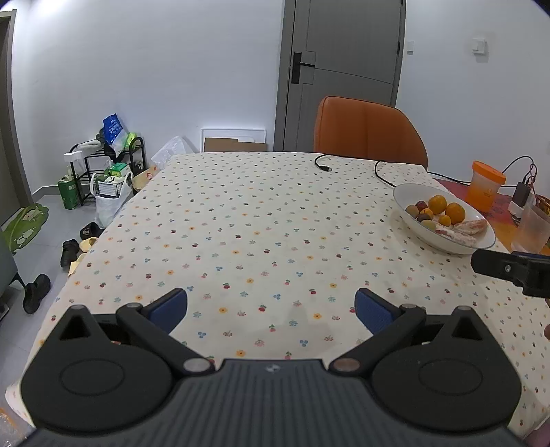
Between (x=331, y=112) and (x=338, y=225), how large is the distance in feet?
1.634

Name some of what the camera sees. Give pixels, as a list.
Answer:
- white bowl (402,203)

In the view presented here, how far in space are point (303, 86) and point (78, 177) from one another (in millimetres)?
1902

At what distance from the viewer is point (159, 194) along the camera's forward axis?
0.416m

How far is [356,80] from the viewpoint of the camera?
5.015ft

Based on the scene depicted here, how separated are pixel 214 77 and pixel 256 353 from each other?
69.97 inches

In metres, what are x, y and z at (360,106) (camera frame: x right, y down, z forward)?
(0.301, -0.429, 0.781)

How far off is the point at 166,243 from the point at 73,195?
2.031 m

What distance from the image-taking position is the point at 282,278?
27.4 cm

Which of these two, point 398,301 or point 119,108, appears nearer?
point 398,301

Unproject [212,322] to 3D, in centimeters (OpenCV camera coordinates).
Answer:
(-5.5, 8.4, 22.0)

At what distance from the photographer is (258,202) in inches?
16.21

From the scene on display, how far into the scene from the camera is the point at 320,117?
2.307 ft

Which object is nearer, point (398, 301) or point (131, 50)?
point (398, 301)

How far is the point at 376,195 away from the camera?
473 mm

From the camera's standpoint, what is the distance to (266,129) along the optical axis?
174.1 centimetres

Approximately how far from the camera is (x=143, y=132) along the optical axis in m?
1.661

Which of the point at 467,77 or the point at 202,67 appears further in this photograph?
the point at 202,67
